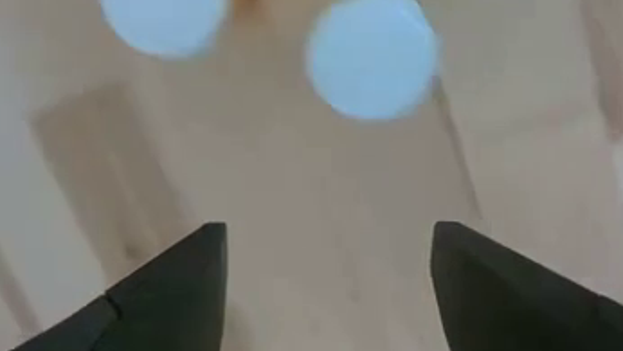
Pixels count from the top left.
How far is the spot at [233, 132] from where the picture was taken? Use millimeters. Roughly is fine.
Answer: About 191 mm.
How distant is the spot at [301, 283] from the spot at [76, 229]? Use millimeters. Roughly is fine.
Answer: About 82 mm.
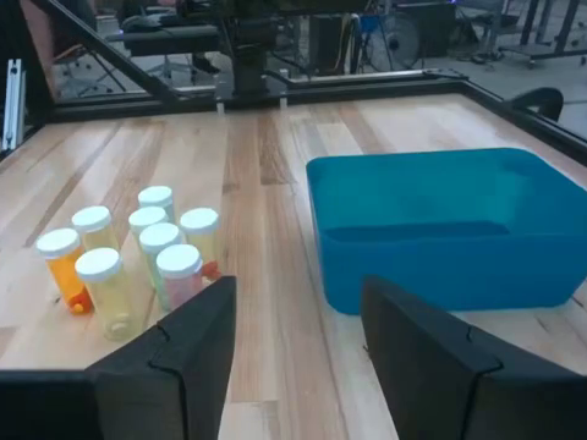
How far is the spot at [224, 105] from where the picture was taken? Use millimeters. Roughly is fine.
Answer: About 684 mm.
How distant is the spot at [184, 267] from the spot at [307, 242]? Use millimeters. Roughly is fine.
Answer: About 145 mm.
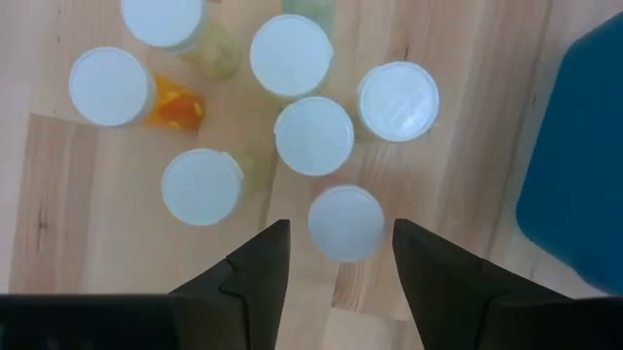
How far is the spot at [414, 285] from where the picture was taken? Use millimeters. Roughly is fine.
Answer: About 89 mm.
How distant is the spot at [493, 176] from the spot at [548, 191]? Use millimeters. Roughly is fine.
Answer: About 28 mm.
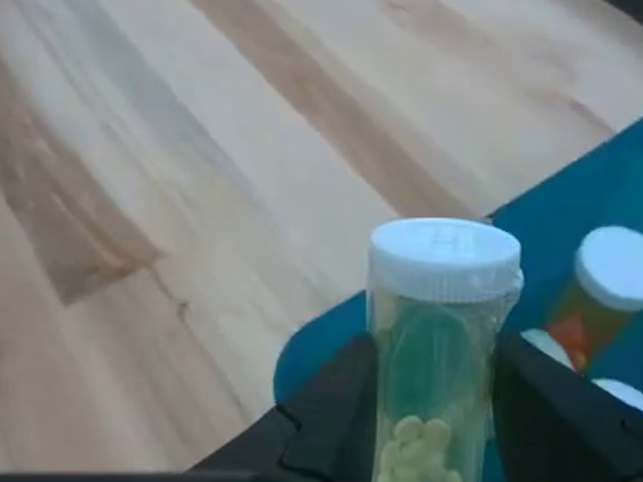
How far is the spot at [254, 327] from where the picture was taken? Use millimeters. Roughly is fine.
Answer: About 221 mm.
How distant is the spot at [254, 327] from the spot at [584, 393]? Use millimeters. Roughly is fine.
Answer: About 158 mm.
